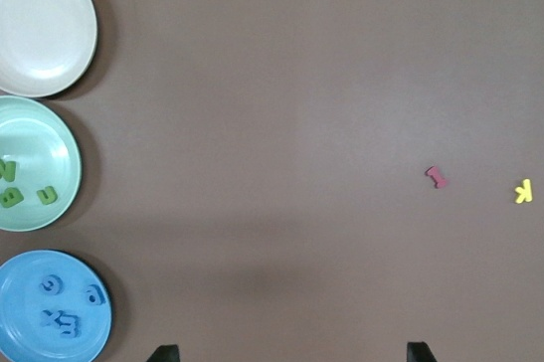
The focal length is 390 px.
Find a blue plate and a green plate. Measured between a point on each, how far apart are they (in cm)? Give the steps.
Blue plate: at (88, 341), depth ≈ 60.2 cm
Green plate: at (40, 127), depth ≈ 57.3 cm
Offset across the image ≈ 33.6 cm
Depth offset = 60.2 - 57.3 = 2.9 cm
Distance = √(offset across the image² + depth offset²) = √(33.6² + 2.9²) = 33.7 cm
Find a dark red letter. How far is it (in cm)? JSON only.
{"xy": [437, 176], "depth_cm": 56.0}
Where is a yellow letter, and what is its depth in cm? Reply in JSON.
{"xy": [523, 192], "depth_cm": 55.6}
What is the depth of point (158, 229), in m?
0.589
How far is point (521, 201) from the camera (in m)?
0.559
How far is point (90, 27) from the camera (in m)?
0.548
